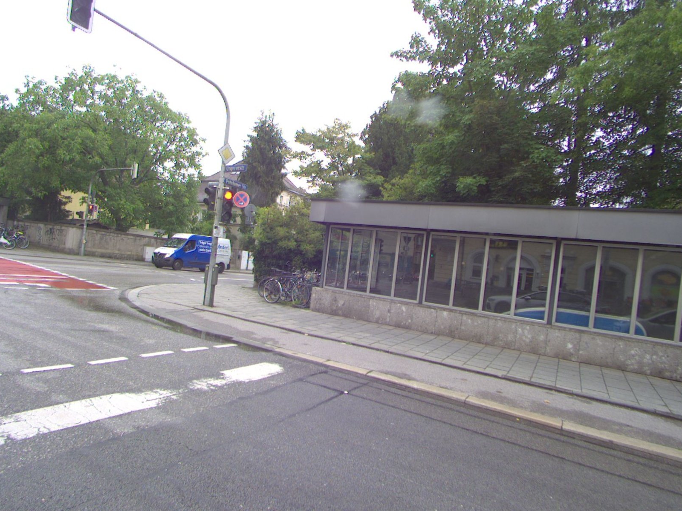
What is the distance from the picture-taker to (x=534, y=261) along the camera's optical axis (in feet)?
42.7

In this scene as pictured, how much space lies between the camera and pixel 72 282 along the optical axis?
41.4ft

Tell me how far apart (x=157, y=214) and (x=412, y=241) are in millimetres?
23665

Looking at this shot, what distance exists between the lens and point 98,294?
35.3 feet

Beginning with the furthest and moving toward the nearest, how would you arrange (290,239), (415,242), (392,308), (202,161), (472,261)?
(202,161)
(290,239)
(415,242)
(472,261)
(392,308)

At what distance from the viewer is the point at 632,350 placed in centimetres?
840

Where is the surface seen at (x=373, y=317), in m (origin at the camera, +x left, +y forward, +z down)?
(-0.83, 11.04, 1.58)

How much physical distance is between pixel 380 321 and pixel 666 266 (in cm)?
768

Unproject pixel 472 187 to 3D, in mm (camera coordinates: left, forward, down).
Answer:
(-3424, 11192, -1704)

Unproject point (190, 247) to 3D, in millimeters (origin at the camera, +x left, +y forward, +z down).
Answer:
(9698, 26658, -483)

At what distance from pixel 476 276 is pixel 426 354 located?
6.62m

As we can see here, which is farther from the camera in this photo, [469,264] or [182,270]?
[182,270]

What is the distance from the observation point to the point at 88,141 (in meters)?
25.1

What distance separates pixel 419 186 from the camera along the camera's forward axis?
1428cm

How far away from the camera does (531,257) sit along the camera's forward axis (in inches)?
513

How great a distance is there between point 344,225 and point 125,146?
20878 millimetres

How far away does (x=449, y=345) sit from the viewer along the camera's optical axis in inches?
356

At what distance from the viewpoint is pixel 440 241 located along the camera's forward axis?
45.9 ft

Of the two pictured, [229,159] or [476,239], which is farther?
[476,239]

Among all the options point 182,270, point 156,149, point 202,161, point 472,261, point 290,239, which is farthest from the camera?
point 202,161

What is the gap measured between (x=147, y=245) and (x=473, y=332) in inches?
1092

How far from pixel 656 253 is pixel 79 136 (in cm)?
2892
